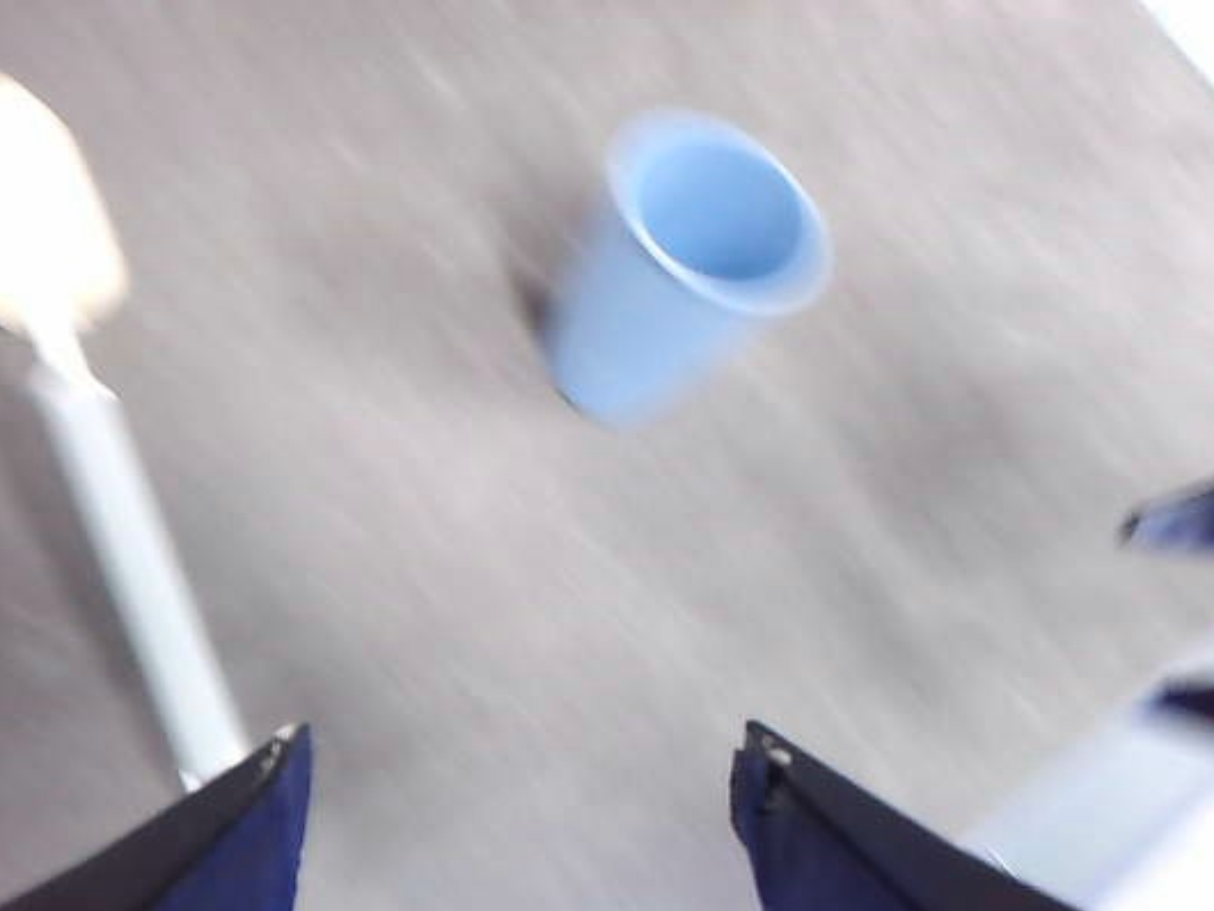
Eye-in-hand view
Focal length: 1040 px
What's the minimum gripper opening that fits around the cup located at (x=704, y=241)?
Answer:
7.4 centimetres
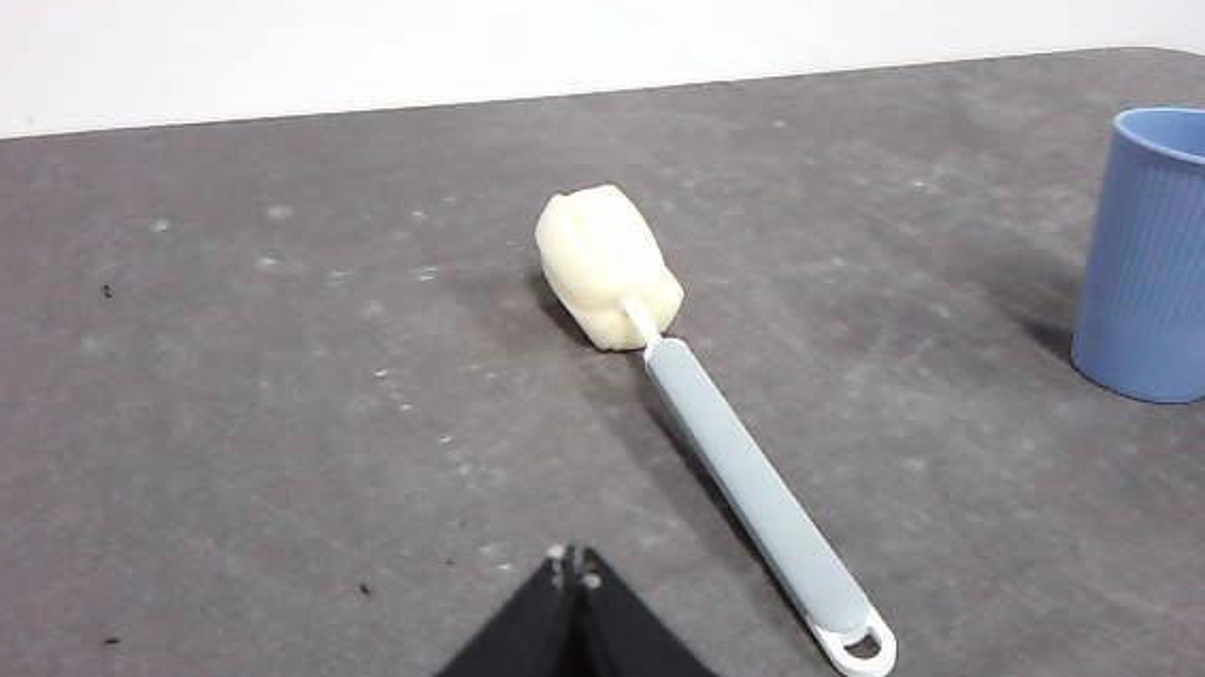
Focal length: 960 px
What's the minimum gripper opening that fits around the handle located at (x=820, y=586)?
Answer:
1.9 centimetres
